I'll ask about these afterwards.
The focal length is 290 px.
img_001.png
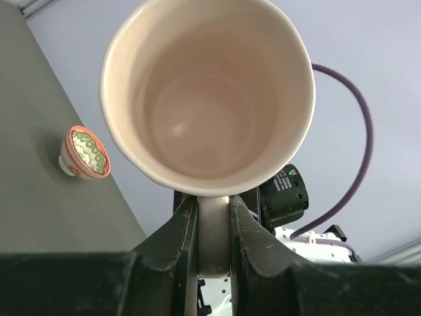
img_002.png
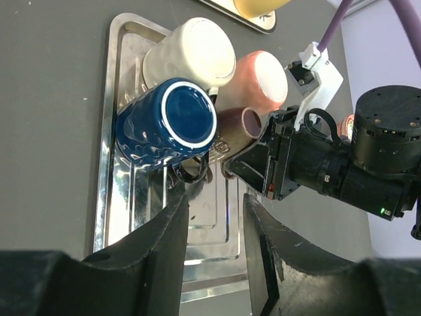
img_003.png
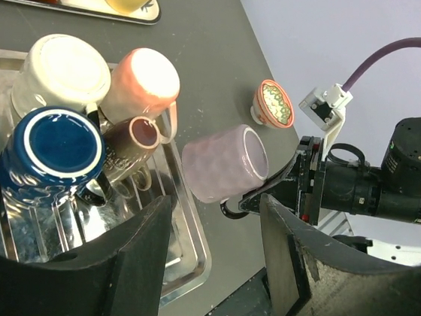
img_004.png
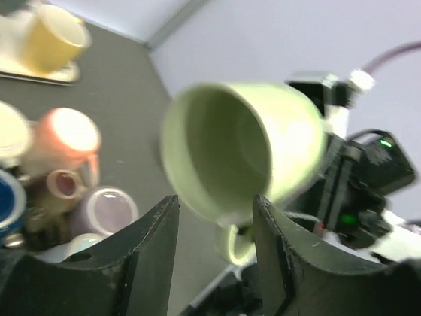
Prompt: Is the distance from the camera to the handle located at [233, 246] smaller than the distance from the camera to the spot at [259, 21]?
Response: yes

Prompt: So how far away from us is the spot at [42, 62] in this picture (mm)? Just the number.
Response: 509

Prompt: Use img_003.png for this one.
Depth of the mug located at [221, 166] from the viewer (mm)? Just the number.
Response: 347

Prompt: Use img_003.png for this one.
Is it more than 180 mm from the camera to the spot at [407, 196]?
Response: yes

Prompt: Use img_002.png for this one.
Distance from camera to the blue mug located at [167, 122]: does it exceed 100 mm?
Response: yes

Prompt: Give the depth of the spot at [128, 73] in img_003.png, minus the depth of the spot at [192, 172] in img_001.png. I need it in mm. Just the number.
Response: 204

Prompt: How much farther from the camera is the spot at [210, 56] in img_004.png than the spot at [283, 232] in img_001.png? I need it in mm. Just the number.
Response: 494

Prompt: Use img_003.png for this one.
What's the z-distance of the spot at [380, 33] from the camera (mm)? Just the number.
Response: 664

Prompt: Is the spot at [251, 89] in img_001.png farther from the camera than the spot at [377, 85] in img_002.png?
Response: no

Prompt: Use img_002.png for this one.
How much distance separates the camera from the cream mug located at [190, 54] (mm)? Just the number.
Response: 315

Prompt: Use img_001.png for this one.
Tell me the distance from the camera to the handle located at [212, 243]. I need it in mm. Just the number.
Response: 125

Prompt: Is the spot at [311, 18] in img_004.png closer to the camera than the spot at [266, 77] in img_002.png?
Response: no

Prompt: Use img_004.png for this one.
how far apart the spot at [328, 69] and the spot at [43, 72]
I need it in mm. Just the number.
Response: 654

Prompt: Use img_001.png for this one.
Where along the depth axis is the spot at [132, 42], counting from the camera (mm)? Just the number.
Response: 128

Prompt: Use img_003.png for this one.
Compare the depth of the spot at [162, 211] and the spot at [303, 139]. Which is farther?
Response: spot at [303, 139]

